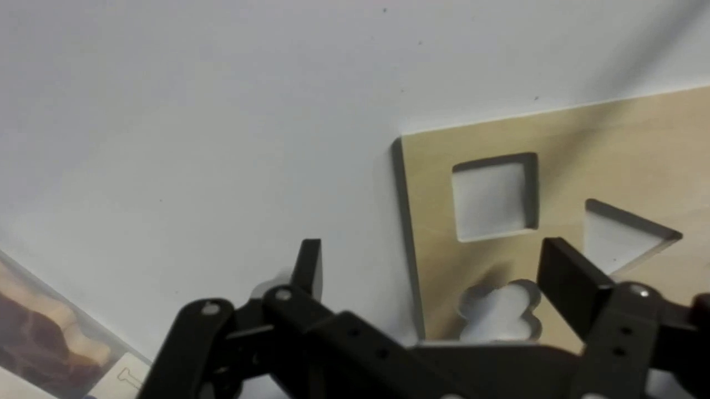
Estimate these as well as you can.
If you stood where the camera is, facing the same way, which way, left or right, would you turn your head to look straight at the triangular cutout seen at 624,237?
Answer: Right.
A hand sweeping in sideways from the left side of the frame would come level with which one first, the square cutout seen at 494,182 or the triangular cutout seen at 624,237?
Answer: The square cutout.
